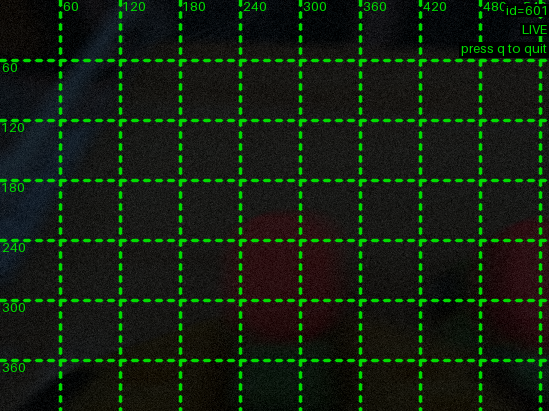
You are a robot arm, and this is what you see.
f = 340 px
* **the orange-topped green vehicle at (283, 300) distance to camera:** 6.9 centimeters
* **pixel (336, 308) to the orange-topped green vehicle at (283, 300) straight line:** 1.2 centimeters
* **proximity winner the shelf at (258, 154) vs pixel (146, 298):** pixel (146, 298)
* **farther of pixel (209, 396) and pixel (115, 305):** pixel (115, 305)
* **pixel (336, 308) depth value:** 7.2 centimeters
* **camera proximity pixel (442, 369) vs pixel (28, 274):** pixel (442, 369)
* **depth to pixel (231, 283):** 7.4 centimeters
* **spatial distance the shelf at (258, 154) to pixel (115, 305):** 7.6 centimeters
